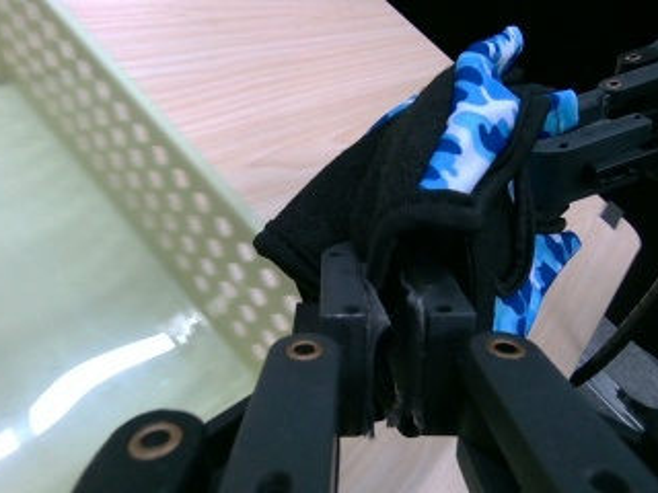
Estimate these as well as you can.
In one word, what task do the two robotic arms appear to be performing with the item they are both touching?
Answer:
Handover
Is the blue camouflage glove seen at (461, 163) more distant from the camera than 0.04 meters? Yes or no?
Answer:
Yes.
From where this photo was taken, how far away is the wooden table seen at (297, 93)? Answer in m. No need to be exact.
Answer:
0.39 meters or so.
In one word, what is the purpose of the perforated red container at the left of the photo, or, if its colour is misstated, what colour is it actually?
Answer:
Green
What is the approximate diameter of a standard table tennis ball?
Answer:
A standard table tennis ball has a diameter of 40 millimetres.
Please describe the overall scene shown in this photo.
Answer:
A black gripper holds a black fabric item, apparently a glove, with blue and white camouflage patches, while another black robotic arm reaches it from the right. A pale green basket with a perforated side stands to the left on a light wood-grain table. The background beyond the table is dark.
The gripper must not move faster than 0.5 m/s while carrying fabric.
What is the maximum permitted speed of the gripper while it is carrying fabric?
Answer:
0.5 m/s
